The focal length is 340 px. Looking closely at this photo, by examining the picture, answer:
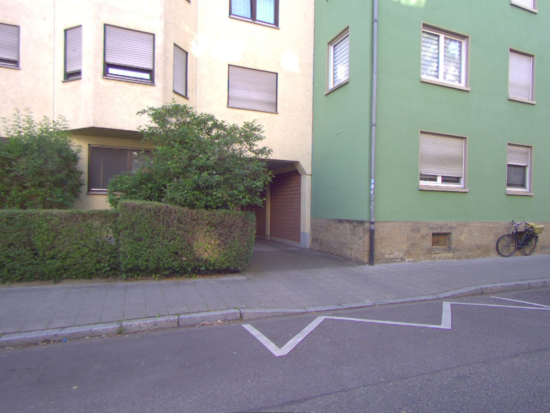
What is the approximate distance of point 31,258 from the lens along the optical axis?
6.27 metres

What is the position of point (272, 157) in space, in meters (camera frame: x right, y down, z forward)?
(-0.08, -1.55, 11.26)

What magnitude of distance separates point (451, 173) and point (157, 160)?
28.0 feet

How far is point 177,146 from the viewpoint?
717cm

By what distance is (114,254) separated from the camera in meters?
6.70

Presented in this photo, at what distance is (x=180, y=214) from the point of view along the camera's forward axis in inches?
267

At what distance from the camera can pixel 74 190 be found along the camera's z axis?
344 inches

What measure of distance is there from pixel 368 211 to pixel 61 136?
8.22 m

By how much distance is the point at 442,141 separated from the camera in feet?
33.7

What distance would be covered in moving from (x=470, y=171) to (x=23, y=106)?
11.9 meters

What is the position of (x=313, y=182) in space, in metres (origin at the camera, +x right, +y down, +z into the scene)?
(1.29, -0.77, 11.46)

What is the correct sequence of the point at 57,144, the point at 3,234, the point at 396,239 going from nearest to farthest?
the point at 3,234 → the point at 57,144 → the point at 396,239

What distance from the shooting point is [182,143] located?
7.32m

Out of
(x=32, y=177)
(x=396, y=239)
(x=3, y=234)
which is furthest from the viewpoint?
(x=396, y=239)

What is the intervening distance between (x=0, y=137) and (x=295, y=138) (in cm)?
824

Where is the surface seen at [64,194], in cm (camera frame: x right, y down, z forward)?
(-472, -25, 751)

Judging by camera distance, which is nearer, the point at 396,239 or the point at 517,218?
the point at 396,239

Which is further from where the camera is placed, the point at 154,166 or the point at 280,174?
the point at 280,174

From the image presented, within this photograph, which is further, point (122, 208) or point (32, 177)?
point (32, 177)

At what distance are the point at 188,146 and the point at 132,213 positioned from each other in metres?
1.79

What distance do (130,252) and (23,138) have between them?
11.0 feet

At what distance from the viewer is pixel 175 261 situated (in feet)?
21.9

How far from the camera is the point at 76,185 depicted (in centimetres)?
887
